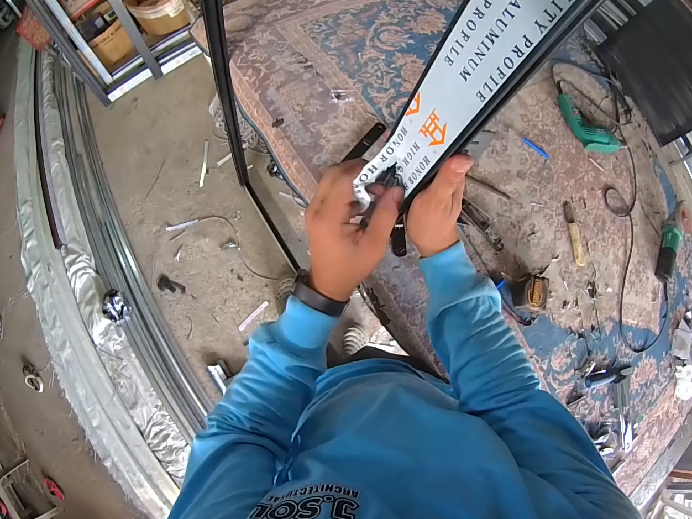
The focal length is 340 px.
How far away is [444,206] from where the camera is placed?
0.31 meters

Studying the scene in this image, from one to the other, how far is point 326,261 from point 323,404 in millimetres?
211

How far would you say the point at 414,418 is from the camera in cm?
34.3

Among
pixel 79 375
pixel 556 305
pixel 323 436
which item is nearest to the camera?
pixel 323 436

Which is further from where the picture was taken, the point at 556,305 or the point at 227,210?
the point at 227,210

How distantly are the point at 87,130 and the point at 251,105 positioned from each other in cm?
157.6

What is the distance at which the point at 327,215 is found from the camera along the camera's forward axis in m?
0.32

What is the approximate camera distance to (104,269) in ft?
4.47

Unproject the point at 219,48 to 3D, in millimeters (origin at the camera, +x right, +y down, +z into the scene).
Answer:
(-307, -527, 676)

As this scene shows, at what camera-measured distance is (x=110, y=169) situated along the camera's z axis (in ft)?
4.76

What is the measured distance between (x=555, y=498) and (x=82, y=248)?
189.4cm

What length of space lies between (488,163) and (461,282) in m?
0.51

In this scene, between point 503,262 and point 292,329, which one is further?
point 503,262

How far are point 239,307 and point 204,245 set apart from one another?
1.060 ft

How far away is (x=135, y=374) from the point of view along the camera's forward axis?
4.158 feet

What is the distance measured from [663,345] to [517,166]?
2.473 ft

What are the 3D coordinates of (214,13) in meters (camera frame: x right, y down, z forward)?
(-0.290, -0.554, 0.566)

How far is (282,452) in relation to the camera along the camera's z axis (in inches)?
14.27

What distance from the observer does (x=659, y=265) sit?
2.387 feet

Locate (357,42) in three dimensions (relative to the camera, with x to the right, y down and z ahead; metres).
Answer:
(0.027, -0.580, 0.772)

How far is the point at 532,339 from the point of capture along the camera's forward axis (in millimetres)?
672

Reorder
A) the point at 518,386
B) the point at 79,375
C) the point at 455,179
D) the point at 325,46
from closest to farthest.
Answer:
the point at 455,179 < the point at 518,386 < the point at 325,46 < the point at 79,375

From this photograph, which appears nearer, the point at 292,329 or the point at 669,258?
the point at 292,329
